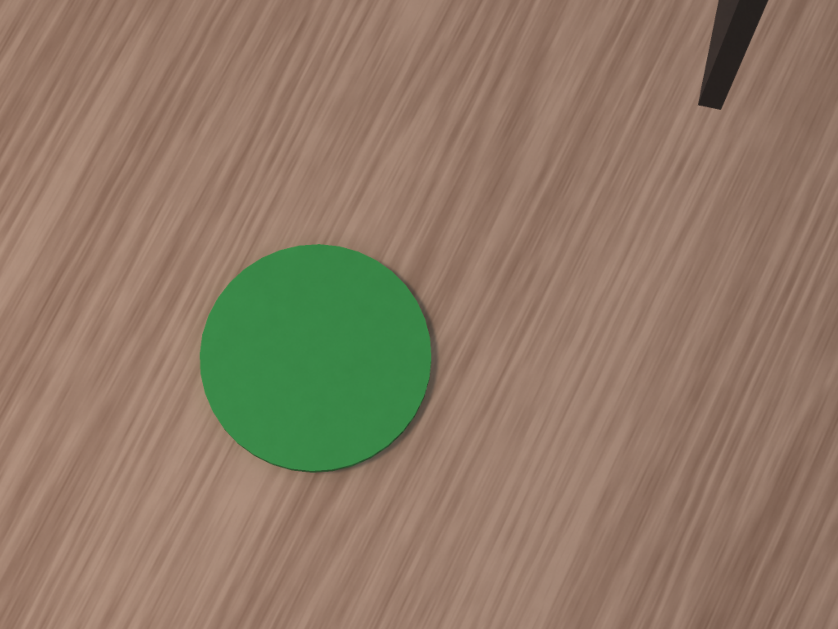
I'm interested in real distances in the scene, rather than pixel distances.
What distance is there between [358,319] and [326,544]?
85mm

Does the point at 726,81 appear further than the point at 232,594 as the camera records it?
No

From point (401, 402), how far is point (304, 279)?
6.1cm

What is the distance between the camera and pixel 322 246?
2.398 ft

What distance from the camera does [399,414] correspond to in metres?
0.715

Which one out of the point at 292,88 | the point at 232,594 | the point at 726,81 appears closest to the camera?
the point at 726,81

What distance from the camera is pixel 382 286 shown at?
2.385 ft

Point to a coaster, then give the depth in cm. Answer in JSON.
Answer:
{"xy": [315, 358], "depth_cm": 72.0}

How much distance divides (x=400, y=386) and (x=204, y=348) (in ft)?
0.248

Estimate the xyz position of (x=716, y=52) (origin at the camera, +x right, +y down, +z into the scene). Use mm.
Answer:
(95, -84, 611)

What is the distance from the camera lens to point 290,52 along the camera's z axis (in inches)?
29.68

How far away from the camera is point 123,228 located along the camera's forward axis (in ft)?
2.419

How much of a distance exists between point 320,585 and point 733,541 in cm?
15.4

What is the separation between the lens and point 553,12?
0.757 metres

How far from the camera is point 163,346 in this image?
72.6 centimetres

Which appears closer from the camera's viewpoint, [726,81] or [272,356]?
[726,81]

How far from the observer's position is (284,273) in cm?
72.8

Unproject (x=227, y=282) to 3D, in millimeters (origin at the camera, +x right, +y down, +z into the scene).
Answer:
(-74, -12, 732)
